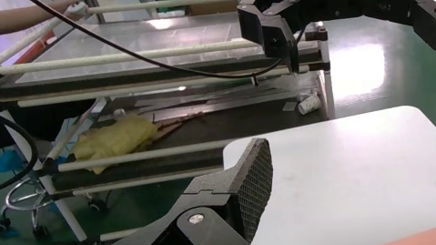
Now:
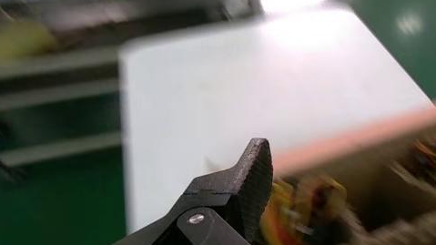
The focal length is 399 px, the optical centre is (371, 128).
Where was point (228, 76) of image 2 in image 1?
[312, 168]
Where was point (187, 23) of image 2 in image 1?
[267, 116]
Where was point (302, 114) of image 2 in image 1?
[380, 206]
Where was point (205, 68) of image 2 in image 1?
[291, 161]
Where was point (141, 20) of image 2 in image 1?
[227, 114]
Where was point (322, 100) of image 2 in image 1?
[397, 193]
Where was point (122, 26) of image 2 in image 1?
[211, 119]
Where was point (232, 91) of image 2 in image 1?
[316, 183]
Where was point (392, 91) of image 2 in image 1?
out of view
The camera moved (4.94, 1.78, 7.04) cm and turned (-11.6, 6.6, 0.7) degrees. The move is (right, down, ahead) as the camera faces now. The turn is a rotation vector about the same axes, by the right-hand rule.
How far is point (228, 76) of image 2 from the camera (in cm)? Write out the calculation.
Match in image 1: (312, 168)
Lens distortion: small
Without the rotation = (312, 168) rotated by (11.6, -6.6, -0.7) degrees = (264, 88)
Parallax in x = 264 − 228 = 36 px
Pixels from centre = 264 − 371 = -107 px
Depth = (focal length × move right − pixels from centre × move ahead) / parallax = (399 × 4.94 − (-107) × 7.04) / 36 = (1971.06 − (-753.28)) / 36 = 2724.34 / 36 = 75.7 cm
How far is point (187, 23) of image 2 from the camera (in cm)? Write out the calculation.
Match in image 1: (267, 116)
Lens distortion: small
Without the rotation = (267, 116) rotated by (11.6, -6.6, -0.7) degrees = (212, 33)
Parallax in x = 212 − 187 = 25 px
Pixels from centre = 212 − 371 = -159 px
Depth = (focal length × move right − pixels from centre × move ahead) / parallax = (399 × 4.94 − (-159) × 7.04) / 25 = (1971.06 − (-1119.36)) / 25 = 3090.42 / 25 = 123.6 cm
